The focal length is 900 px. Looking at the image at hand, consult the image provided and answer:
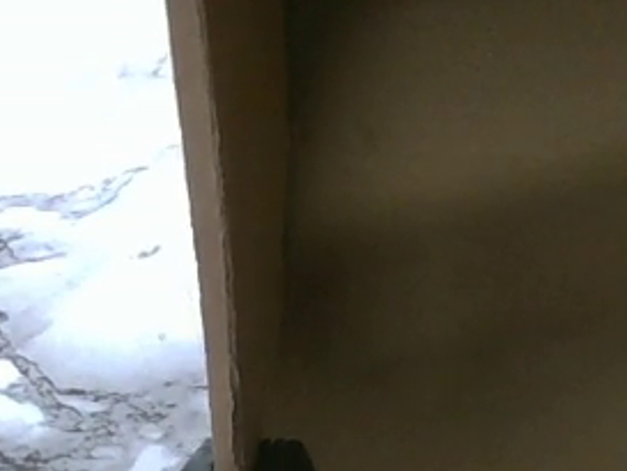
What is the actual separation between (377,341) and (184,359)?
0.368 ft

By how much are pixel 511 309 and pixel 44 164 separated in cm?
19.6

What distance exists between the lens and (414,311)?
17.8cm

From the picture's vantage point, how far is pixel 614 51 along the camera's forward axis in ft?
0.610

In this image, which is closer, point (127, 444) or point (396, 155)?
point (396, 155)

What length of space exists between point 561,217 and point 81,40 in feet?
0.730

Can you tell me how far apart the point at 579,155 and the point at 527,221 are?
0.056ft

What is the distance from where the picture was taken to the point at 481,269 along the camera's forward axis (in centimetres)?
18.0

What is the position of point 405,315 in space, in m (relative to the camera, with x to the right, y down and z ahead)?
(0.018, 0.016, 0.178)

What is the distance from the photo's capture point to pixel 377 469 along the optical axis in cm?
17.3

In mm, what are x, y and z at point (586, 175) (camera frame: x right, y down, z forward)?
(54, -11, 182)

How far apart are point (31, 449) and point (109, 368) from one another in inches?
1.33

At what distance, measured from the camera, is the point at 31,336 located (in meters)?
0.283

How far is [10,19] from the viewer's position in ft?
1.155

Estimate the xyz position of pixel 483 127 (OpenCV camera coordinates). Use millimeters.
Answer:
(34, -21, 184)

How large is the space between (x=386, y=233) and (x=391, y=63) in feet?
0.112

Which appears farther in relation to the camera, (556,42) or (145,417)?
(145,417)

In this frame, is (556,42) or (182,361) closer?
(556,42)

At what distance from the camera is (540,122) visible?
184 millimetres

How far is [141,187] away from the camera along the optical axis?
0.308 m

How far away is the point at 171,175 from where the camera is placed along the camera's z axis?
12.18 inches
